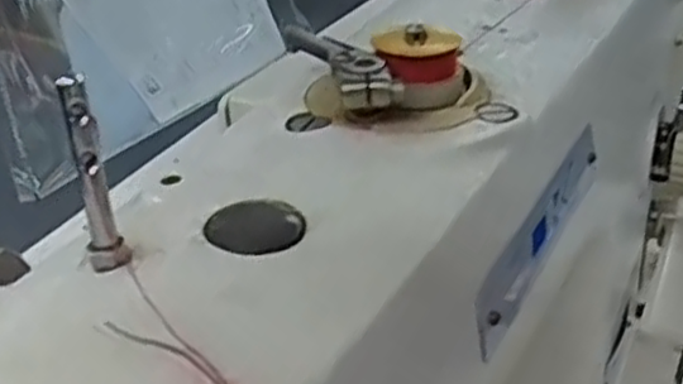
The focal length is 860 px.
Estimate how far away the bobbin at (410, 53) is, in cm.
23.2
